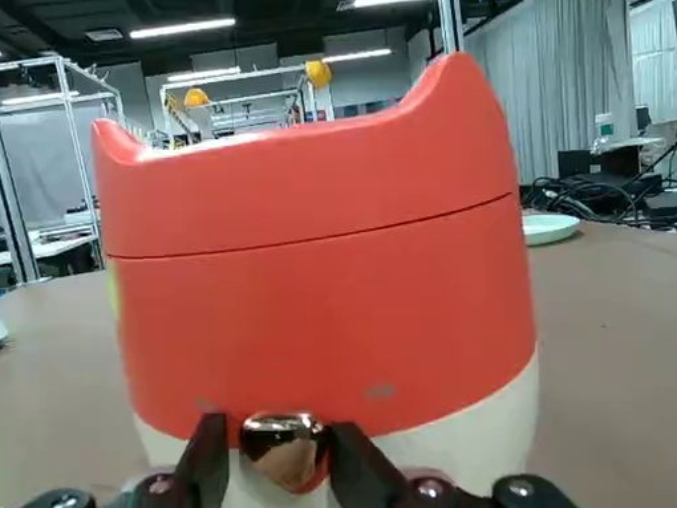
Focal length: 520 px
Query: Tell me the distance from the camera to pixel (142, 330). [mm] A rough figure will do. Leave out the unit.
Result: 168
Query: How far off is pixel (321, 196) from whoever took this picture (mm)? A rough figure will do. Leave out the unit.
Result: 140
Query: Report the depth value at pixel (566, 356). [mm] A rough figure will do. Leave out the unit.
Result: 394
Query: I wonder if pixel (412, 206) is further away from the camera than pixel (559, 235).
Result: No.
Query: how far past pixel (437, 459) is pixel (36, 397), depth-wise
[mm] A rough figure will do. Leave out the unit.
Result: 303
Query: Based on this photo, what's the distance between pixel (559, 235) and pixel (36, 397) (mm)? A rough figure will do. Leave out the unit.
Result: 730
